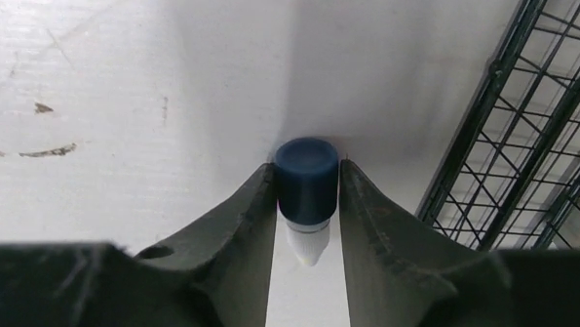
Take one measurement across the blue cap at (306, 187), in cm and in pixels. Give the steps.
Real size ≈ 2.9 cm
Opposite edges: (306, 138), (306, 224)
Size in pixels = 224 - 138 = 86 px
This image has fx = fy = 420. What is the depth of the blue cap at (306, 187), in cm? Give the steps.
Depth = focal length × real size / size in pixels = 420 × 2.9 / 86 = 14.2 cm
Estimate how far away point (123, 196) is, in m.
0.148
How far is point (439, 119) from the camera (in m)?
0.149
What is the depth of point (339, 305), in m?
0.197
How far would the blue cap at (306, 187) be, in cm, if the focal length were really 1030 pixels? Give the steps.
Depth = focal length × real size / size in pixels = 1030 × 2.9 / 86 = 34.7 cm
